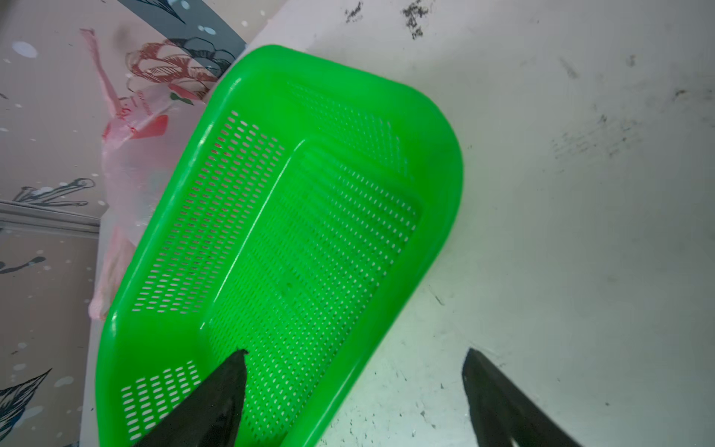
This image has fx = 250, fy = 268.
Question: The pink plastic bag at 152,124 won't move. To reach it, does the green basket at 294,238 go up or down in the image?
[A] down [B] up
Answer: [B] up

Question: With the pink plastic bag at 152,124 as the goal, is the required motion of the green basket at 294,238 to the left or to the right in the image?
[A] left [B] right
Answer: [A] left

